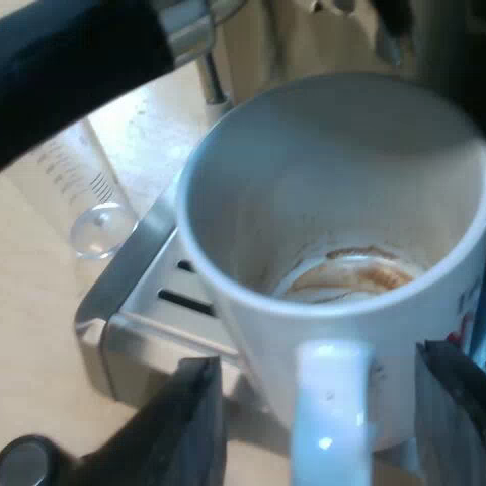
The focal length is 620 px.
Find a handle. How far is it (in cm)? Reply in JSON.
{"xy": [330, 437], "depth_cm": 13.4}
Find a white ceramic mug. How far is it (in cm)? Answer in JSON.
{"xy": [341, 189], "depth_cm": 21.3}
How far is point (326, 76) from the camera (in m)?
0.178
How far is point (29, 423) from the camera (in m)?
0.296
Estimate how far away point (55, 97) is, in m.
0.128
